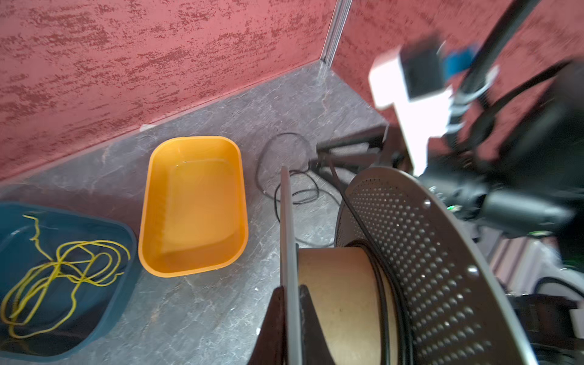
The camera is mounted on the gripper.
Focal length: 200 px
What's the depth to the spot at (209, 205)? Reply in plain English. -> 42.2cm from the camera.
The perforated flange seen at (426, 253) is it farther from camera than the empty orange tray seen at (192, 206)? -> No
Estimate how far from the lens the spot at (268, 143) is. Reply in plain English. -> About 52.4cm from the camera.
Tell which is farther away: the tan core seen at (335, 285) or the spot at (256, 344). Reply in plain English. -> The tan core seen at (335, 285) is more distant.
